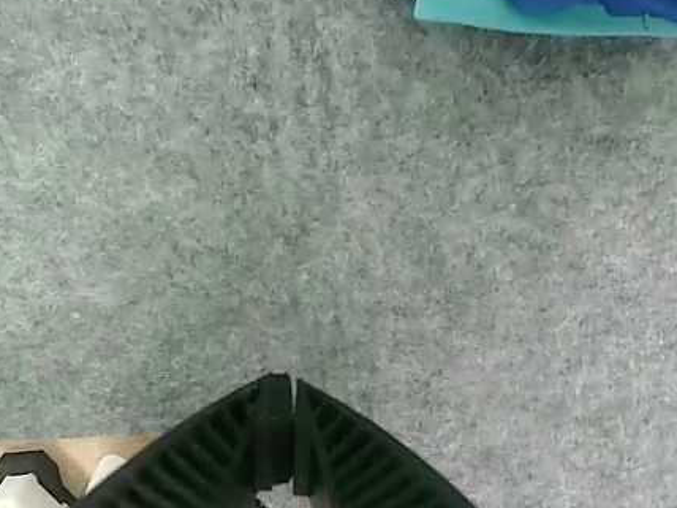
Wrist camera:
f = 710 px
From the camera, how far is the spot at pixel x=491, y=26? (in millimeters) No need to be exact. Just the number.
175

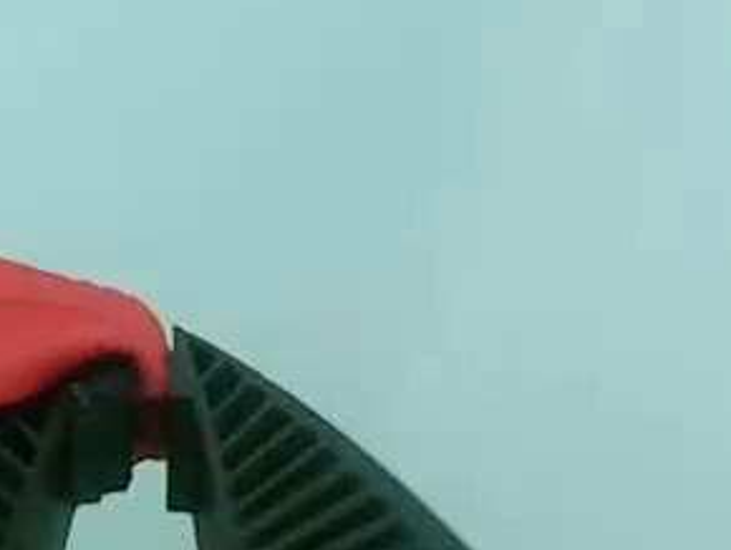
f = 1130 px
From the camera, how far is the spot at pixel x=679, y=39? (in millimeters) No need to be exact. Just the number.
577

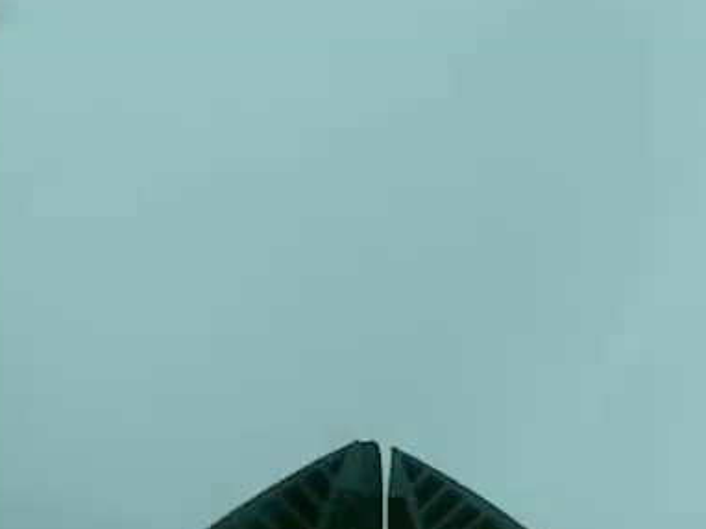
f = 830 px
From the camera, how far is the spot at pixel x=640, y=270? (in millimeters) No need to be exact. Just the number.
532

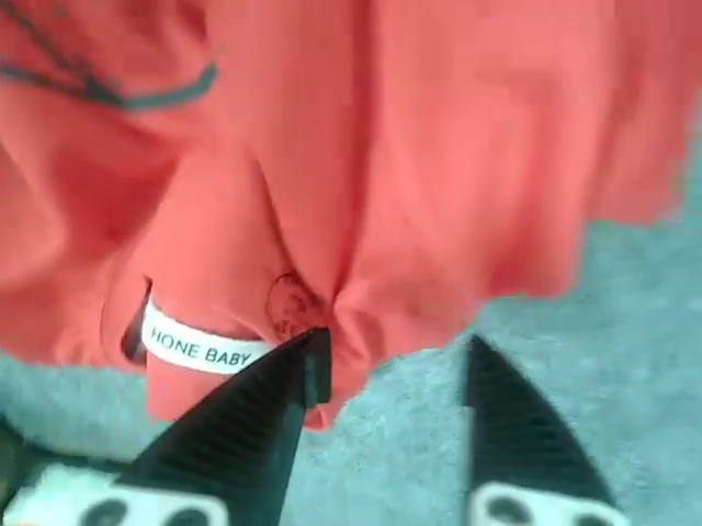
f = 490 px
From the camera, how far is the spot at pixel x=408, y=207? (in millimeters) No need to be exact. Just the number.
135

